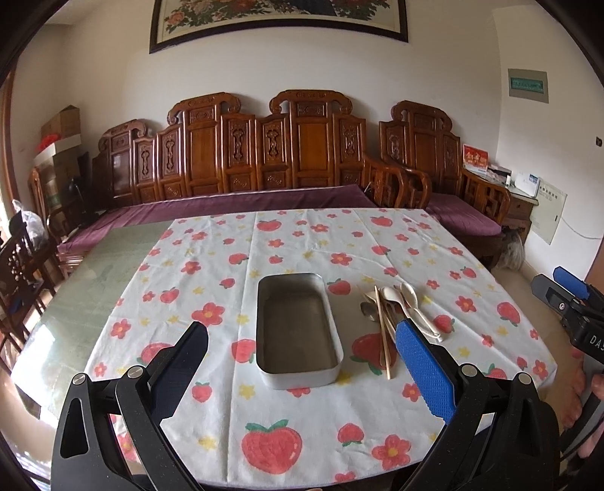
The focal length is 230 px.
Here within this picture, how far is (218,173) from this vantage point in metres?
1.346

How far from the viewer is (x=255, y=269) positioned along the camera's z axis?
0.548m

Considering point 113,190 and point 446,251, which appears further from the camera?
point 113,190

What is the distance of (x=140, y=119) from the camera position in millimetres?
1147

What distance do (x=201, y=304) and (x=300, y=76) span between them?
1.446 m

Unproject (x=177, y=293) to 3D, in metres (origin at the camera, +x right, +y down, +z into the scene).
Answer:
(-0.282, 0.083, 0.472)

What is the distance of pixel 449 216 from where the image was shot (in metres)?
1.026

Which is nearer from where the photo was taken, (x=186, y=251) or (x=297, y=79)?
(x=186, y=251)

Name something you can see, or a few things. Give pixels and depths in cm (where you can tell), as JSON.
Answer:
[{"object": "wooden chair", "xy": [19, 264]}, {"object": "glass-topped table", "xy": [76, 294]}, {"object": "strawberry-print tablecloth", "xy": [302, 242], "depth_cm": 64.8}, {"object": "empty metal tin", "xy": [298, 329], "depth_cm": 40.0}]

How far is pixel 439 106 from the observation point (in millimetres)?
1231

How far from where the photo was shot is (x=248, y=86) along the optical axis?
115.8 cm

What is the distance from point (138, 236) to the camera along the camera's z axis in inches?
27.96

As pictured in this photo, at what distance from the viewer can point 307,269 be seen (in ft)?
1.796

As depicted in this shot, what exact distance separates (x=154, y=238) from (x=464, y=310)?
93.8cm

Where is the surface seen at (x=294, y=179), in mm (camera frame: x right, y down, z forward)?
(-45, -486, 1395)

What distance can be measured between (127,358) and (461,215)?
1496mm

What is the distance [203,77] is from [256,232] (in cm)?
127.3

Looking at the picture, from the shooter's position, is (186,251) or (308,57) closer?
(186,251)
